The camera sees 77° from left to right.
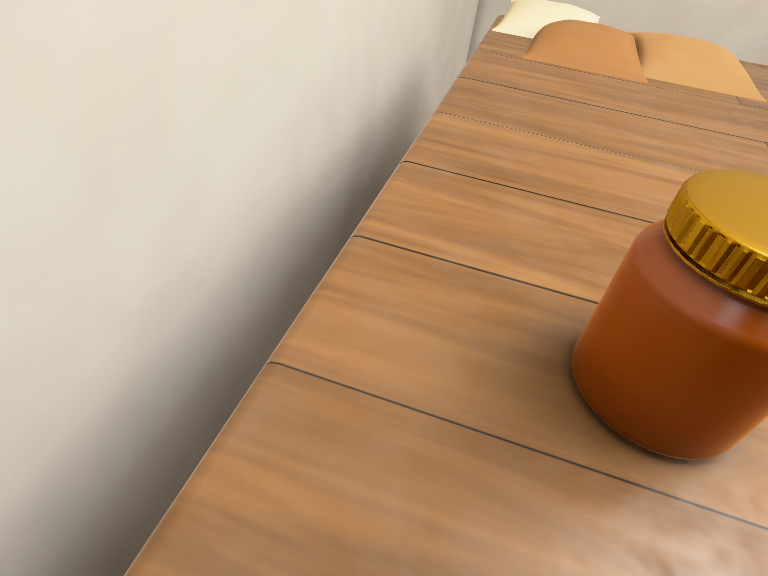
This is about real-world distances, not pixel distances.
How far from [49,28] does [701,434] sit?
0.45 metres

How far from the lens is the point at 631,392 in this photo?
0.26 meters

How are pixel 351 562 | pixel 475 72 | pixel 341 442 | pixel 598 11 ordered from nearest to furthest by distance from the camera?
pixel 351 562 → pixel 341 442 → pixel 475 72 → pixel 598 11

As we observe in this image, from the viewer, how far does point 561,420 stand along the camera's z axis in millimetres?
280

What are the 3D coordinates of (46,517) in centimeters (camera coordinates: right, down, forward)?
(-29.8, 20.3, 42.9)

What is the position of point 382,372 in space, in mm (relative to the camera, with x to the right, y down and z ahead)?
(-1, 51, 292)

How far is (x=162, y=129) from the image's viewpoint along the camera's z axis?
1.409ft

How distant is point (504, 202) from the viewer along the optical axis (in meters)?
0.45

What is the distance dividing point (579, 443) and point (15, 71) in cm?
39.7

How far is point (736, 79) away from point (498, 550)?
0.88m

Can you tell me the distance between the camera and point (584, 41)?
0.81m

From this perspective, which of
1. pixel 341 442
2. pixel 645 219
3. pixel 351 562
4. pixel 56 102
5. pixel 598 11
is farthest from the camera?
pixel 598 11

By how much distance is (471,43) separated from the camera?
2086mm

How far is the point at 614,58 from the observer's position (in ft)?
2.58

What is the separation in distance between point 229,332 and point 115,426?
20.7 cm

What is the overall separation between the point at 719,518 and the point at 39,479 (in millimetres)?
489

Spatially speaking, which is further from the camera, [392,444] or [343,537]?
[392,444]

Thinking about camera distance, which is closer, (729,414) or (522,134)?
(729,414)

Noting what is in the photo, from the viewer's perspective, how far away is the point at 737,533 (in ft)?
0.79

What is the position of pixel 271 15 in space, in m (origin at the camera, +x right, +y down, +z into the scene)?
(-0.126, -0.306, 0.545)

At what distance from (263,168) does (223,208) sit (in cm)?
9.5

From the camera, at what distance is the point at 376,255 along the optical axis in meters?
0.38
